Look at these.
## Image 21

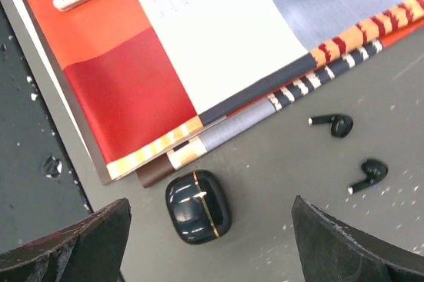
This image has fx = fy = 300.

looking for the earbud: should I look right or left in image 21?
right
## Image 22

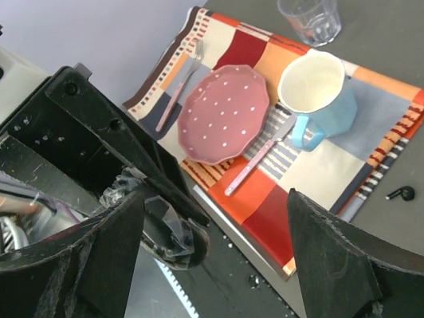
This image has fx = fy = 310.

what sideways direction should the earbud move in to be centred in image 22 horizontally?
left
